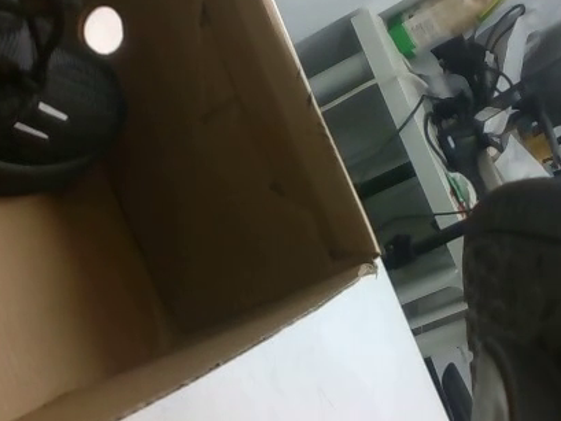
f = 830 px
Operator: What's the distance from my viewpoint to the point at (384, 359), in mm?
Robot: It's roughly 732 millimetres from the lens.
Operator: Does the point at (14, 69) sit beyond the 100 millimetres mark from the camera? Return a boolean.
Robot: True
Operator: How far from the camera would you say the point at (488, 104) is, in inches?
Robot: I'd estimate 67.1 inches.
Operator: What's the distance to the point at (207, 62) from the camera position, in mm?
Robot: About 433 millimetres.
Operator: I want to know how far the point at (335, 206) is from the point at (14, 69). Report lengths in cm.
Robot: About 16.8 centimetres, straight-line.
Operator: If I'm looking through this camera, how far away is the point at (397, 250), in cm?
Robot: The point at (397, 250) sits about 108.8 centimetres away.
